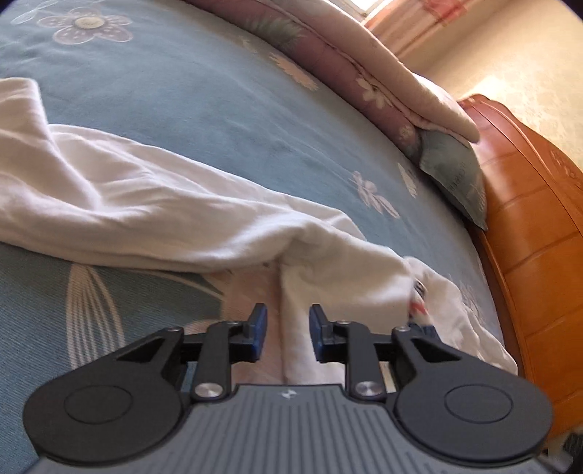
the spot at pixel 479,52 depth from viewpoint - 128.9 centimetres
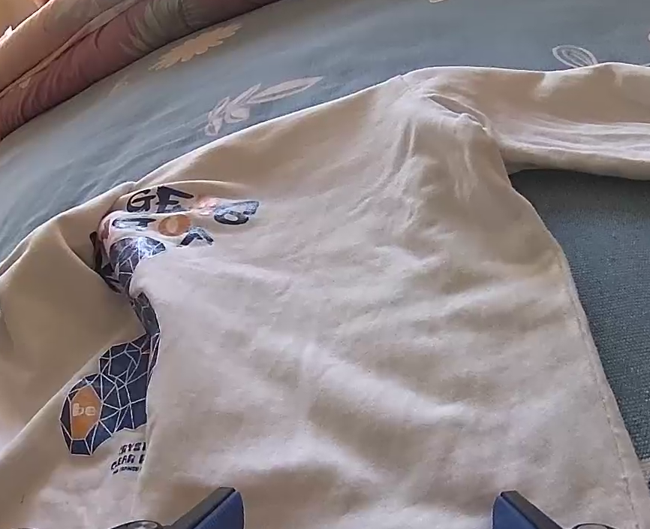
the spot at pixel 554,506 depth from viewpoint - 13.6 centimetres
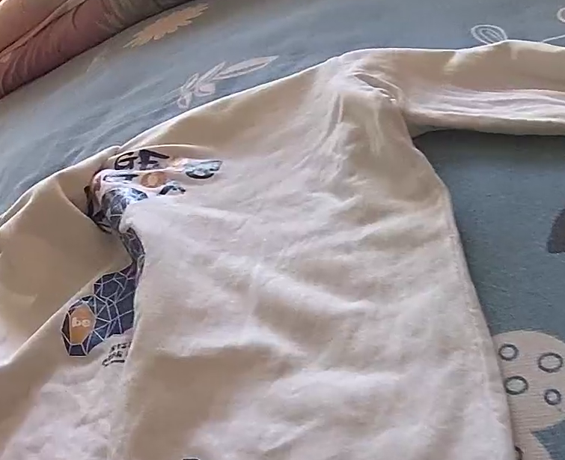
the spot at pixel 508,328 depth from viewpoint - 20.7 centimetres
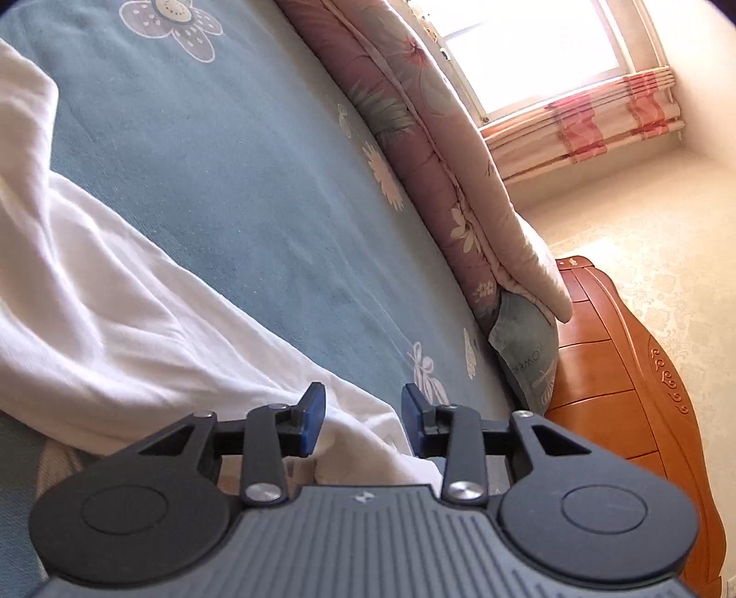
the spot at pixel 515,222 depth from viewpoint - 81.4 centimetres
